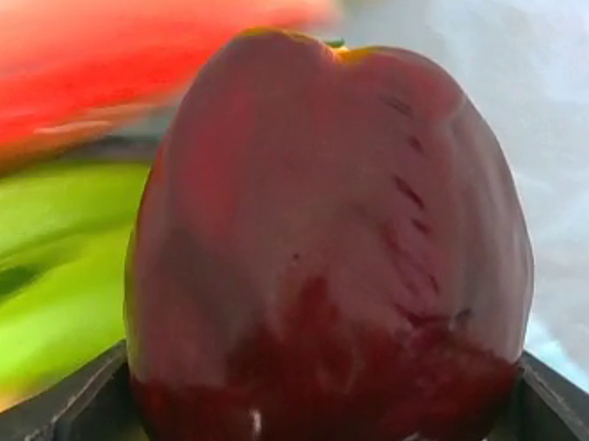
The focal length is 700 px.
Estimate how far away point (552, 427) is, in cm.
9.9
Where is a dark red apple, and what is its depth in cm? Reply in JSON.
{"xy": [324, 274], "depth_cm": 9.9}
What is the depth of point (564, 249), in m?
0.28
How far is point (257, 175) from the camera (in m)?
0.10
